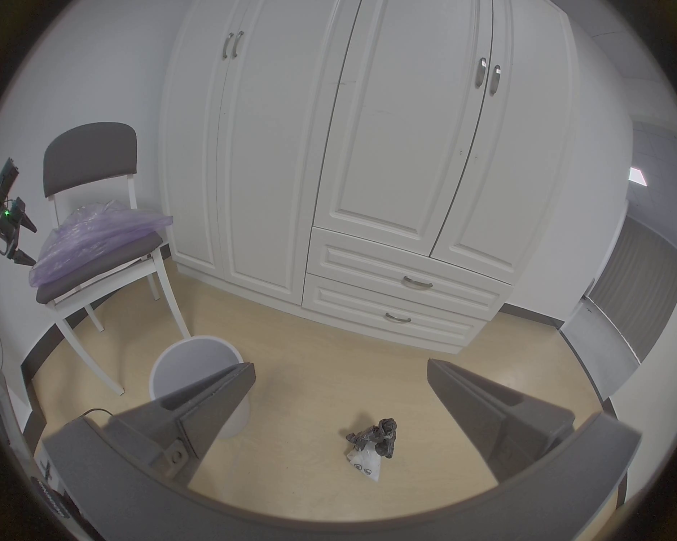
1. What's the range from the camera to the point at 346,323?
~0.808 m.
2. Which has the lower depth value, the point at 342,214 or the point at 225,330?
The point at 342,214.
3. Work out how far the point at 308,270 is from the camera's viewpoint.
~0.695 m.
4. Find the distance between the point at 225,330 and the point at 501,289.
~1.112 m.
